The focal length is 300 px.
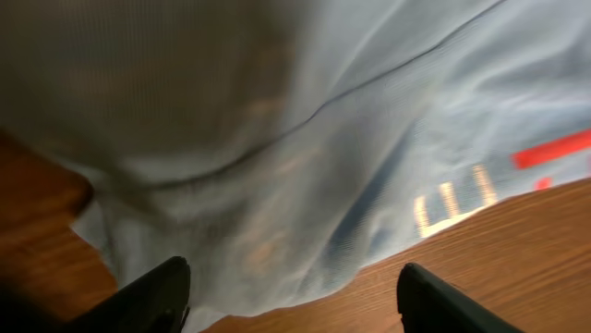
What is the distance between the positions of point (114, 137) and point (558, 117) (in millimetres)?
182

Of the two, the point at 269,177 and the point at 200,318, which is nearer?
the point at 269,177

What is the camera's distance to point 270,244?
147 millimetres

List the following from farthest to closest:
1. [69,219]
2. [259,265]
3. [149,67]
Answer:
[259,265] > [69,219] > [149,67]

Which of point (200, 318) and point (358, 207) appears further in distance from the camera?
point (200, 318)

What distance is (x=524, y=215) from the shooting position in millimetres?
164

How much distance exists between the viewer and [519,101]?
0.405ft

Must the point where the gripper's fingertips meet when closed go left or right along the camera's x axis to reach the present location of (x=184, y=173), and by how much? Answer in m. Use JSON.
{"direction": "left", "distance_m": 0.043}

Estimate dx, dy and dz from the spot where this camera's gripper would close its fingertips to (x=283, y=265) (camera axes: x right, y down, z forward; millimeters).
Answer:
(-6, 17, 61)

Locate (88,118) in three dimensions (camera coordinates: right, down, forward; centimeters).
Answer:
(-7.1, -1.6, 10.1)

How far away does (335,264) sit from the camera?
16.2cm

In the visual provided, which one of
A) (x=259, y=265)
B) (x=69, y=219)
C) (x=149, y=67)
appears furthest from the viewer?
(x=259, y=265)

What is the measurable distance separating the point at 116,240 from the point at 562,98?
7.96 inches

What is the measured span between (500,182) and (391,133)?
0.070 metres

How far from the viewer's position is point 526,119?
12.9 centimetres

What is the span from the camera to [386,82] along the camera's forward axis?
110mm

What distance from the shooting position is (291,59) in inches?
3.98

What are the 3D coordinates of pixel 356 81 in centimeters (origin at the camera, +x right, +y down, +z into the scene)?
(2.2, -3.1, 10.9)

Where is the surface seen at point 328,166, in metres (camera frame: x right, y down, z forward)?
(0.013, 0.000, 0.127)

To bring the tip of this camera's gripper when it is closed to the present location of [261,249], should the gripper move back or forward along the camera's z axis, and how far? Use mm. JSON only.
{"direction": "forward", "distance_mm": 52}

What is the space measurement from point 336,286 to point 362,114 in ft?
0.345

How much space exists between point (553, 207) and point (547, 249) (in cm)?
3.8

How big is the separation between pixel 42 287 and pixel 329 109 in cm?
15.4

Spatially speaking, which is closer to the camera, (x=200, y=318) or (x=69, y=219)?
(x=69, y=219)

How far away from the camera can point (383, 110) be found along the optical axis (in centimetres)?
11.6

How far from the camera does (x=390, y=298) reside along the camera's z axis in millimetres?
187

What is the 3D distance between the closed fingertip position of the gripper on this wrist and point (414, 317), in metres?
0.037
